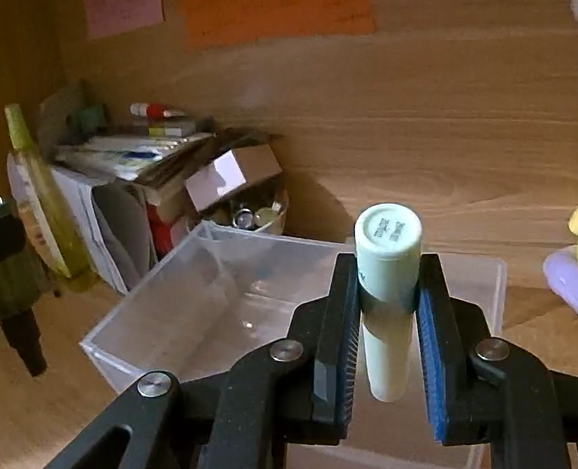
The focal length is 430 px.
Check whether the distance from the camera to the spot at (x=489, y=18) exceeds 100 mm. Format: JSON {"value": true}
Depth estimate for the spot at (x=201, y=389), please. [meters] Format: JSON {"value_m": 0.080}
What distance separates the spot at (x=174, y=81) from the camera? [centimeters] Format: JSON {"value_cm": 45.9}
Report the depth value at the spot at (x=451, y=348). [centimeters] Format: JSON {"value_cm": 7.7}
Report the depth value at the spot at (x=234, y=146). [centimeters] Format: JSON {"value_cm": 39.8}
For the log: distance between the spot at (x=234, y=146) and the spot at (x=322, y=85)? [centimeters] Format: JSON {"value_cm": 10.2}
